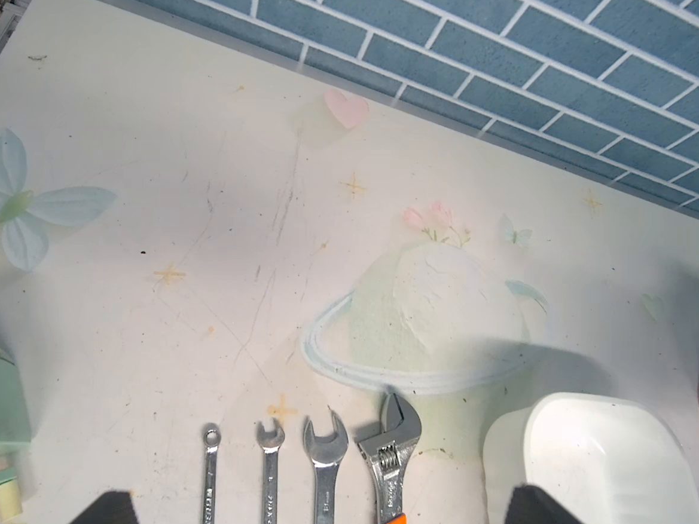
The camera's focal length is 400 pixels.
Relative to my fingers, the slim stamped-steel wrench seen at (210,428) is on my left.
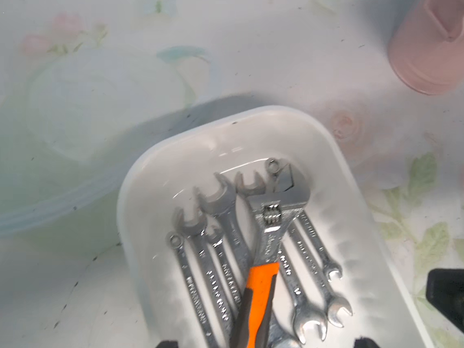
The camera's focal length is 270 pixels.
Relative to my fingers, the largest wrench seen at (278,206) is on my right.
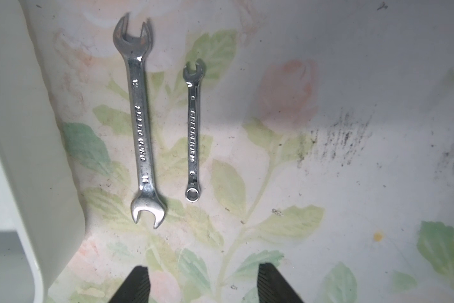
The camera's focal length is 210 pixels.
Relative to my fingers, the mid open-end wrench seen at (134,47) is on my left.
